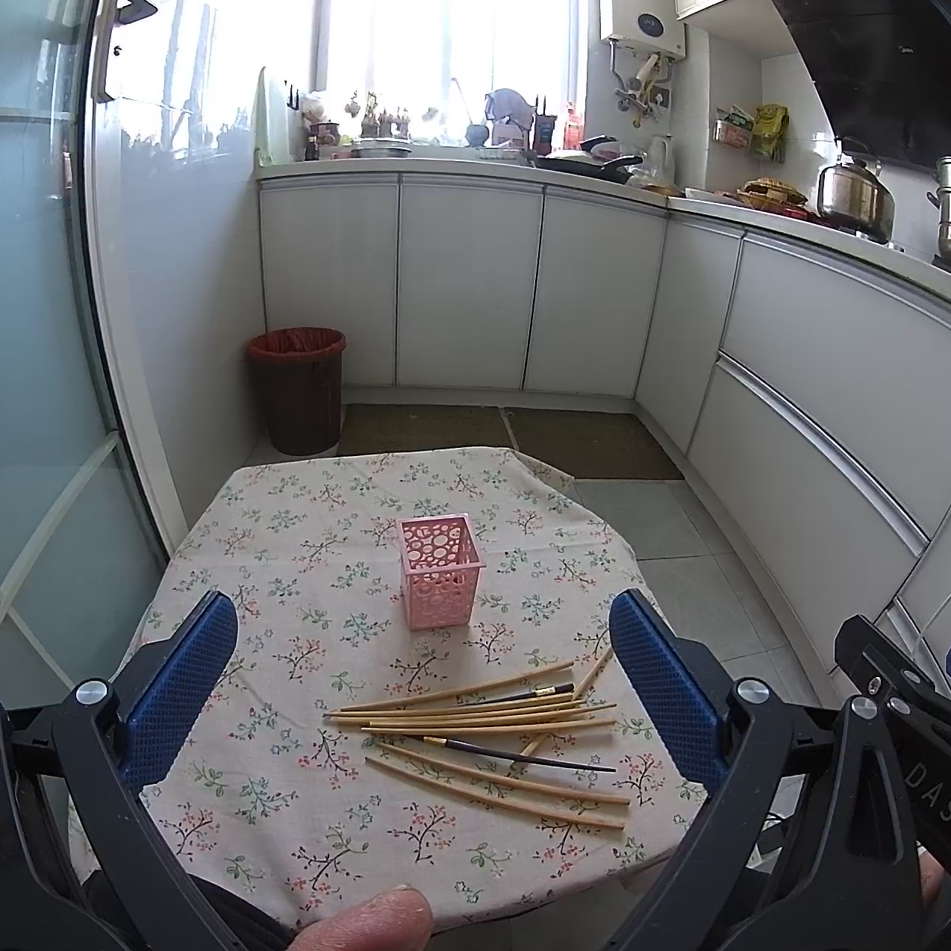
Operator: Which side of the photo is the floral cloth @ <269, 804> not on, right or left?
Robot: Right.
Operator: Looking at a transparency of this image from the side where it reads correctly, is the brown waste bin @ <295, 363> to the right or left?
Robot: Left.
